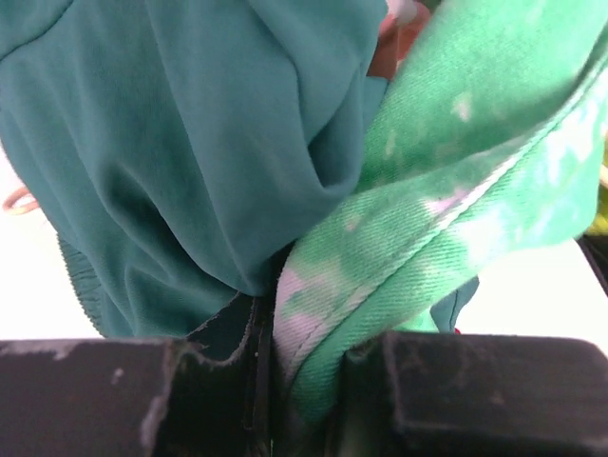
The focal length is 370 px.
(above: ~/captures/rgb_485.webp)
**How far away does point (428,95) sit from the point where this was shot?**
Depth: 92 mm.

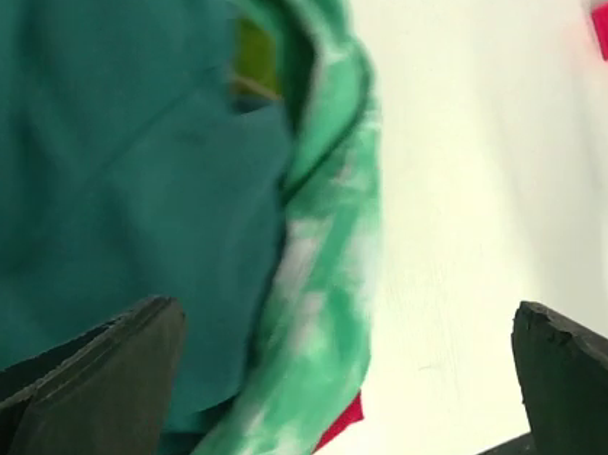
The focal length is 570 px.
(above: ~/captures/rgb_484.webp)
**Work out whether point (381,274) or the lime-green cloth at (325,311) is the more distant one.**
I'd go with point (381,274).

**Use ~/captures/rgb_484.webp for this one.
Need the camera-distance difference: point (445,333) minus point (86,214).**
Estimated 210 mm.

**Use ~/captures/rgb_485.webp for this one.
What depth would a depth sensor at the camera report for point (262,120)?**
Around 91 mm.

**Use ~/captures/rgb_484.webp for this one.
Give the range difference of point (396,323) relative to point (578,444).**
My estimate is 314 mm.

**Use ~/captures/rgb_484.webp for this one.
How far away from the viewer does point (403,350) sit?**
Close to 415 mm.

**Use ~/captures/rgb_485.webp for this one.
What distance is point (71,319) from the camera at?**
The camera is 295 mm from point (71,319).

